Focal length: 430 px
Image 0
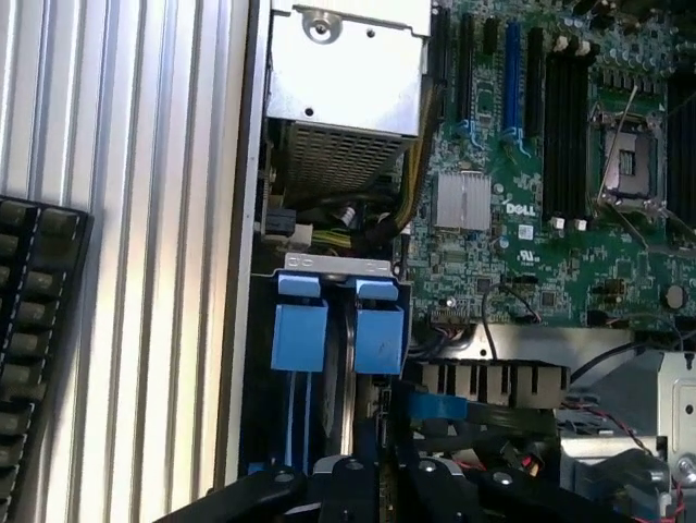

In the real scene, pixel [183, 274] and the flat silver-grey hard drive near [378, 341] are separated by 19 cm, point to point.
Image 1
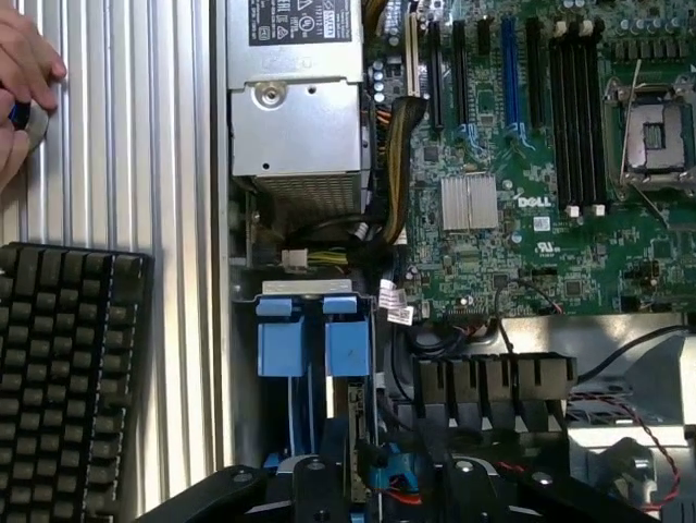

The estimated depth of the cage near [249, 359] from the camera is 22 cm.
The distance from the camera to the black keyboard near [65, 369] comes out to 33 cm.
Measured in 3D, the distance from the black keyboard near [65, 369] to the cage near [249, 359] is 21 cm.
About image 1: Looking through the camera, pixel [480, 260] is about 34 cm away.
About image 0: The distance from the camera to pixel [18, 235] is 26 cm.
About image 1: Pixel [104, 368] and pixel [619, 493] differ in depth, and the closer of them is pixel [619, 493].
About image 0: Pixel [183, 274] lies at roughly 31 cm from the camera.
